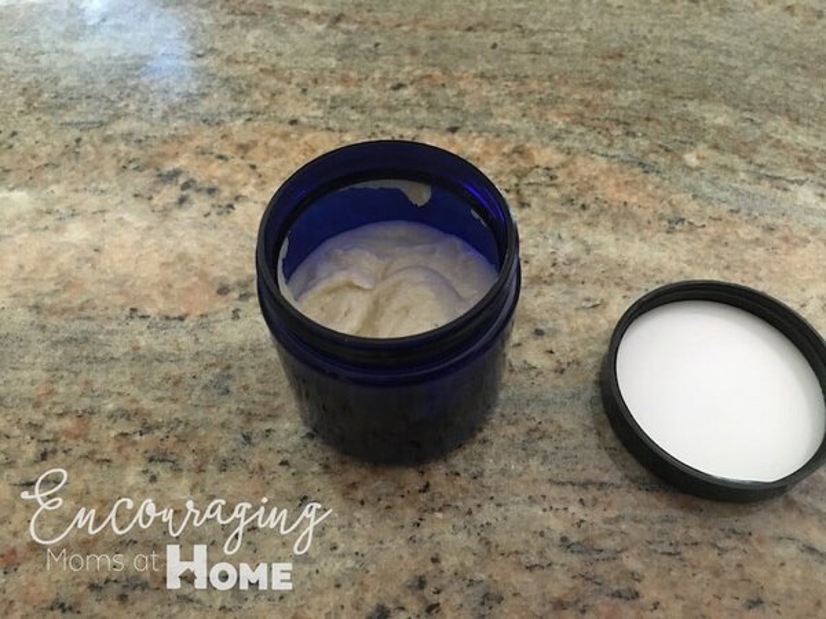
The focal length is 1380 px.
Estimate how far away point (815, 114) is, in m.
0.465
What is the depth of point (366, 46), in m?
0.489
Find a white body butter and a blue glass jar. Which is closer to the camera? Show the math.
White body butter: pixel (388, 279), depth ≈ 38.3 cm
Blue glass jar: pixel (394, 369), depth ≈ 34.7 cm
Depths: 34.7 < 38.3
Closer to the camera: blue glass jar
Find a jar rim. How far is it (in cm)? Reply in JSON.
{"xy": [386, 341], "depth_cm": 33.8}
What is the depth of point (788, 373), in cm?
39.5
